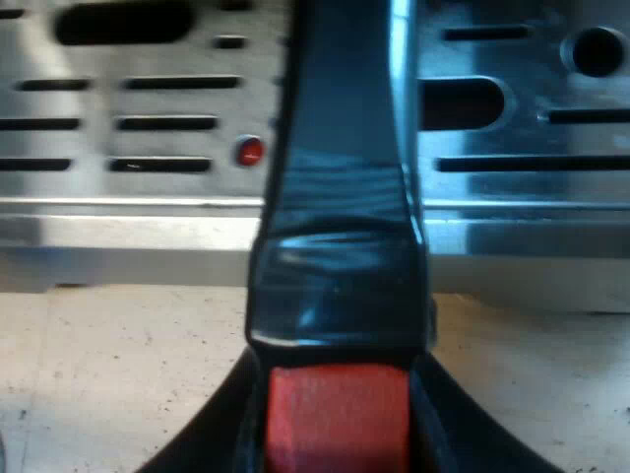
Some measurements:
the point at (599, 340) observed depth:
22.1 cm
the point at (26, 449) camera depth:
23.8 cm
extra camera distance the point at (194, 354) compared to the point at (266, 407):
15.2 cm
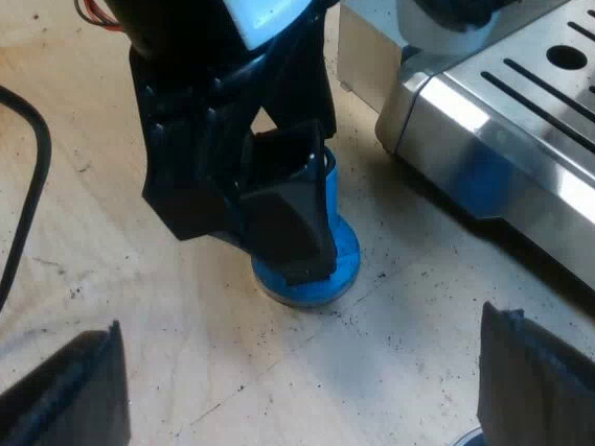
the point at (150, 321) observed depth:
28.3 cm
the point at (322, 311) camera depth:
28.5 cm
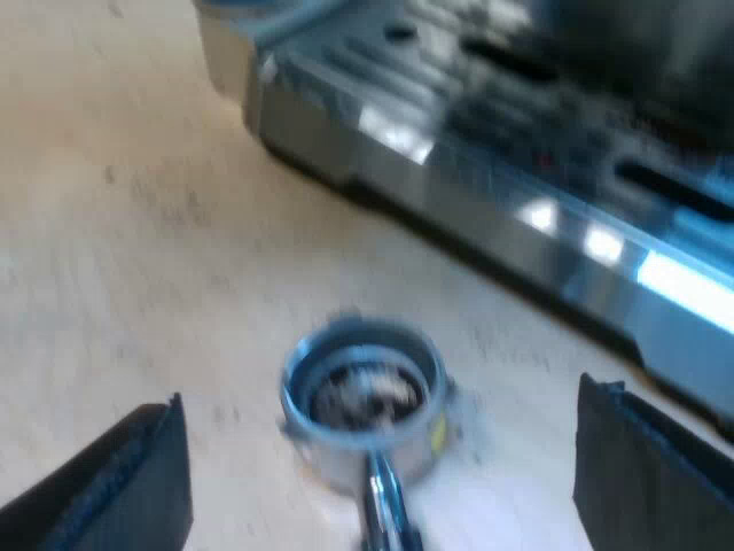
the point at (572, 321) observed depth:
31.4 cm
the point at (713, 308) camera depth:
25.4 cm
